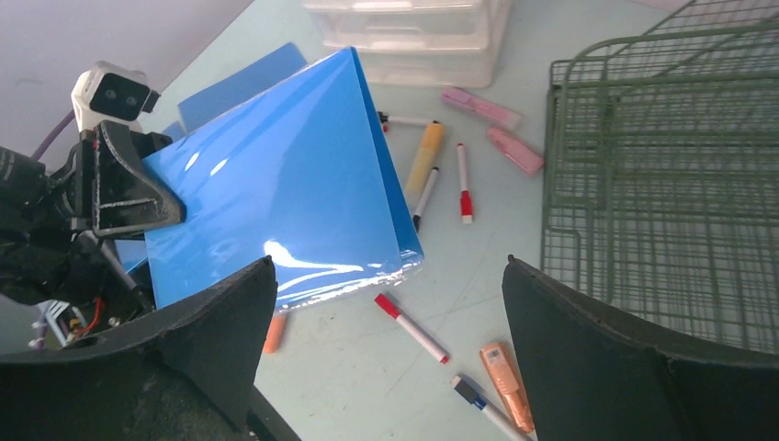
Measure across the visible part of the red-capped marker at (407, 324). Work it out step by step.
Physical size: about 10.4 cm
Endpoints: (377, 296), (447, 361)
Apparent size = sqrt((447 - 377)^2 + (361 - 296)^2) = 96 px
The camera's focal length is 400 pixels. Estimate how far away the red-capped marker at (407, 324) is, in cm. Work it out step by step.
Distance from the camera = focal length * physical size / apparent size = 400 * 10.4 / 96 = 43.3 cm
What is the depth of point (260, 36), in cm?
72.8
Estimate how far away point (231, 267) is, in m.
0.288
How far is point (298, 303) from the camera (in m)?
0.266
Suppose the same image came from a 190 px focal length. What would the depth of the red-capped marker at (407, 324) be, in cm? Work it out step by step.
Distance from the camera = focal length * physical size / apparent size = 190 * 10.4 / 96 = 20.6 cm
